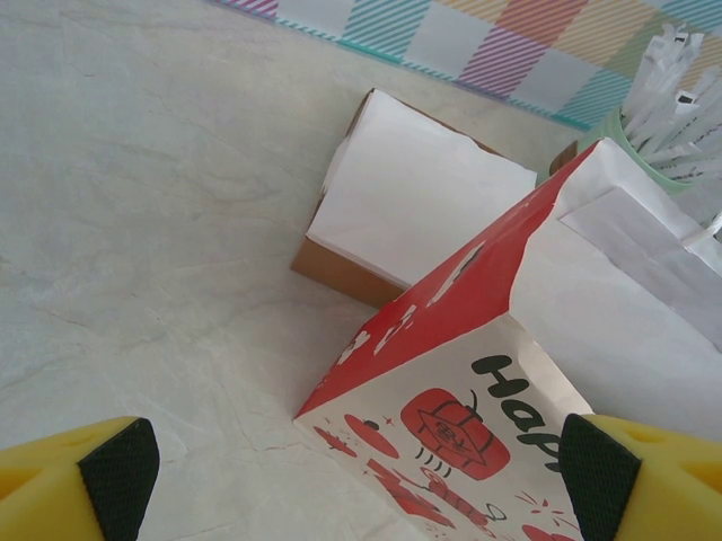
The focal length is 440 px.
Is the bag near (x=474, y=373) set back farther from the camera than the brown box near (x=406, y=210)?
no
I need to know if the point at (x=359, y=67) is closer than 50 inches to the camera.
yes
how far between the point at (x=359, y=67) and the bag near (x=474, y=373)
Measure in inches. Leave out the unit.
19.7
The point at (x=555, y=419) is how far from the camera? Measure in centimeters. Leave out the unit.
13.1
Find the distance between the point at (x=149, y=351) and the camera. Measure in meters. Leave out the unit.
0.334
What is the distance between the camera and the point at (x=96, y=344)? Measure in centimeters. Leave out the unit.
32.3
